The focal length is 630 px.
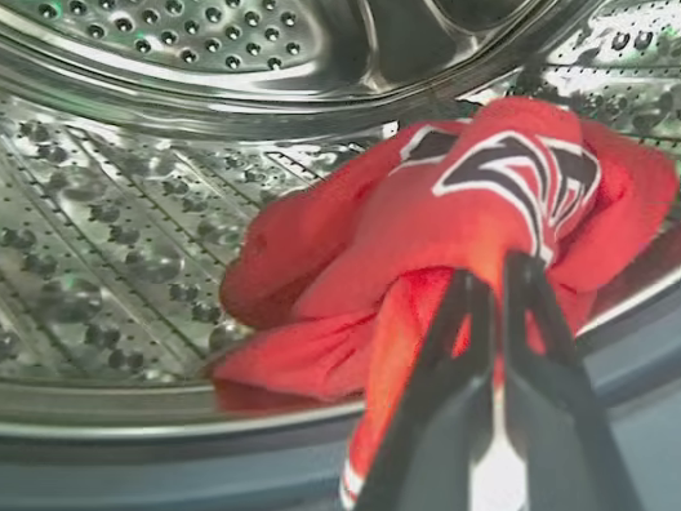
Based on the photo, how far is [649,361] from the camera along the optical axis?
151mm

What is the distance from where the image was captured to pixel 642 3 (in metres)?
0.37

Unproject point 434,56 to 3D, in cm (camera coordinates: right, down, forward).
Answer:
(6.7, -14.7, 46.8)

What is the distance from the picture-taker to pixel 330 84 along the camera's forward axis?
1.576ft

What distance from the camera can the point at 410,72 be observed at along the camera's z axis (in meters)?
0.48

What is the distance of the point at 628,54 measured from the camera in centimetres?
36.9

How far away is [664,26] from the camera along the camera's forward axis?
0.35m

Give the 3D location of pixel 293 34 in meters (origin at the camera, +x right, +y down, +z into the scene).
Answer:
(-0.031, -0.150, 0.453)

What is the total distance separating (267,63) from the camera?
46.8 centimetres

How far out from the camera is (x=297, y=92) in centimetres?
47.9

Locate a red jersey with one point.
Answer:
(450,214)

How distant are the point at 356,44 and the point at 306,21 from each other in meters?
0.04
